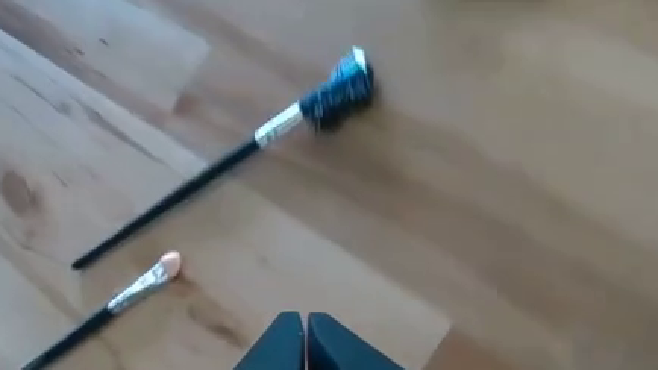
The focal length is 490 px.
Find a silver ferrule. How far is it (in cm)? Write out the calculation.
Pixel: (287, 119)
Opposite edges: (256, 140), (299, 112)
Apparent span = √((299 - 256)² + (140 - 112)²) = 51 px
Real span ≈ 2.0 cm
Depth = focal length · real span / apparent span = 490 · 2.0 / 51 = 19.2 cm
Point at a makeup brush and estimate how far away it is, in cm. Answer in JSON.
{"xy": [166, 269], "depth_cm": 20.3}
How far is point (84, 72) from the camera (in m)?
0.237
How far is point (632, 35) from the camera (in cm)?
14.9
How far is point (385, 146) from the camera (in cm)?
17.4
